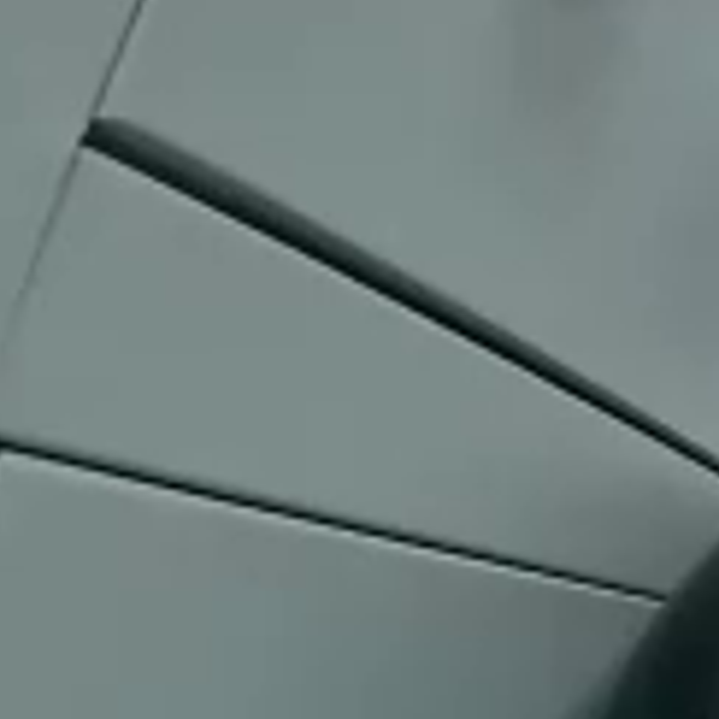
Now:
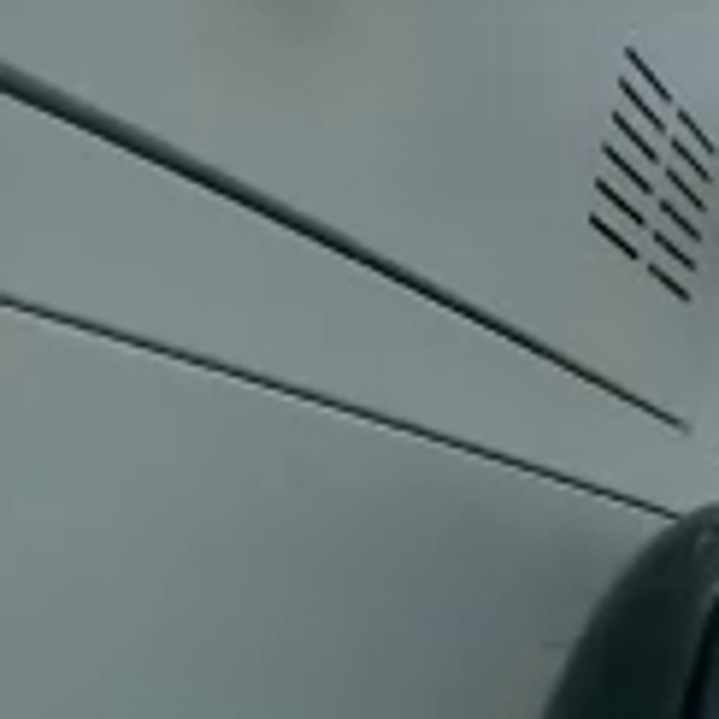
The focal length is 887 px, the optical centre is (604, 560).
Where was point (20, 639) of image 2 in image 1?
out of view
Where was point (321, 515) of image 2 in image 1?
[529, 689]
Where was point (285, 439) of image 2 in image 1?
[506, 612]
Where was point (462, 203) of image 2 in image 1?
[694, 325]
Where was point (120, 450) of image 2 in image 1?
[340, 650]
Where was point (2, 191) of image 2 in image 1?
[227, 343]
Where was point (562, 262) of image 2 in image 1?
out of view
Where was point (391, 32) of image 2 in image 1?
[650, 129]
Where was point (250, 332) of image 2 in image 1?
[484, 496]
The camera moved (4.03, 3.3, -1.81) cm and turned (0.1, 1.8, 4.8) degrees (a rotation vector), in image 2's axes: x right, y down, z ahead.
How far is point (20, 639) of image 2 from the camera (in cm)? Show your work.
Same point in image 1: out of view, so can't triangulate
Depth by eye ≈ 12.2 cm
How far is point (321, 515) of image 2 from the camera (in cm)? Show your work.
Same point in image 1: (529, 689)
Lens distortion: too large to triangulate
Depth by eye ≈ 17.2 cm
